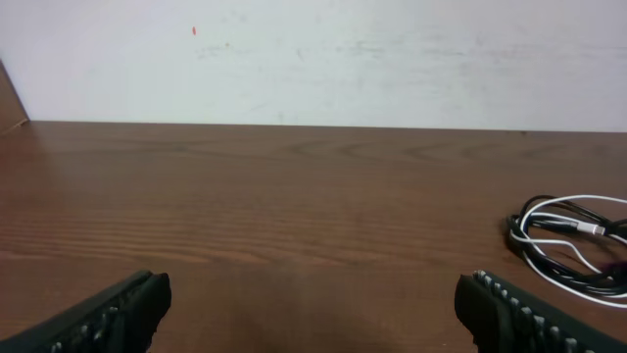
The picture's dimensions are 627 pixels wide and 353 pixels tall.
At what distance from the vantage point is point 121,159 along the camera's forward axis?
49.4 centimetres

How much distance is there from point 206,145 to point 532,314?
20.89 inches

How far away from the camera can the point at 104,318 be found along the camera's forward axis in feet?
0.233

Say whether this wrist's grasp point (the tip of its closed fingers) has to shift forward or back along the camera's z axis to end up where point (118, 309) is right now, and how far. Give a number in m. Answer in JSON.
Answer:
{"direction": "back", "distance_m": 0.020}

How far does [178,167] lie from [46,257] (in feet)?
0.643

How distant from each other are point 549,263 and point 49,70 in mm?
801

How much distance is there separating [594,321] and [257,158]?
0.434 meters

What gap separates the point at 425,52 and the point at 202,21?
38.0cm

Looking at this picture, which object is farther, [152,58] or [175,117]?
[175,117]

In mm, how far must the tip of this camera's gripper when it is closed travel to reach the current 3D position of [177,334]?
213

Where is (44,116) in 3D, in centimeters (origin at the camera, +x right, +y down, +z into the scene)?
(-52.8, -11.8, 61.2)

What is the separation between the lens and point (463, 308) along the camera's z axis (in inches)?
3.91

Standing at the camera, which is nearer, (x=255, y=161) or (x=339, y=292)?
(x=339, y=292)

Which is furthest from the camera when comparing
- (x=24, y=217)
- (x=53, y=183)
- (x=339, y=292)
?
(x=53, y=183)

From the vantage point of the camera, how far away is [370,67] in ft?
1.837

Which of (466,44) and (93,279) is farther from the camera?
(466,44)

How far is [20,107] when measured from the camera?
0.598 m

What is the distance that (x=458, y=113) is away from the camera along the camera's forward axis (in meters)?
0.602

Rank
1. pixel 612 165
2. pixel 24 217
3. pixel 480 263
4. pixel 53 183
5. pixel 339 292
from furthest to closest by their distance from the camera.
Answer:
pixel 612 165 → pixel 53 183 → pixel 24 217 → pixel 480 263 → pixel 339 292

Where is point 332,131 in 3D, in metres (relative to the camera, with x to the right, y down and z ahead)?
(0.031, -0.084, 0.594)

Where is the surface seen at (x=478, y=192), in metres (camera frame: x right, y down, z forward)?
(0.223, 0.021, 0.434)

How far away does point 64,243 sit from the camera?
1.103 ft

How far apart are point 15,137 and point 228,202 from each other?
452 mm

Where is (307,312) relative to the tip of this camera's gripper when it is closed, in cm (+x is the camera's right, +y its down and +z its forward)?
(-0.7, 8.3, 17.8)

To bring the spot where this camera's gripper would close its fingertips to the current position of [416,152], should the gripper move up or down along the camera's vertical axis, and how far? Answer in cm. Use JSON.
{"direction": "up", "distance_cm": 7.5}

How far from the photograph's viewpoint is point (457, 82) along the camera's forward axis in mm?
573

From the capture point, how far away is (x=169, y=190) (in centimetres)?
42.3
